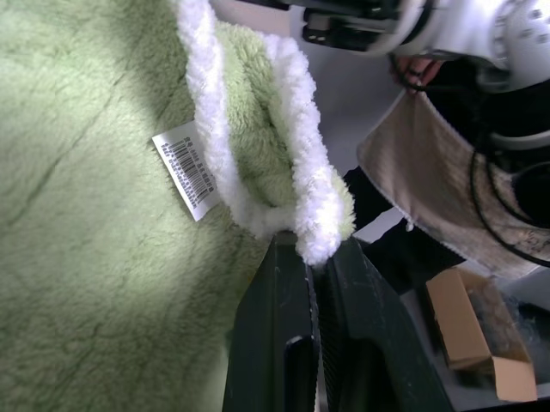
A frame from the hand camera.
Is it the point at (455,15) or the point at (247,171) that's farther from the camera? Answer in JSON.

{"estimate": "point at (455,15)"}

Less than 0.13 m from the camera: is that where the point at (57,102) is? Answer in JSON.

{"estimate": true}

From the camera's viewpoint, is the point at (241,257) closer in than the point at (527,142)? Answer in JSON.

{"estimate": true}

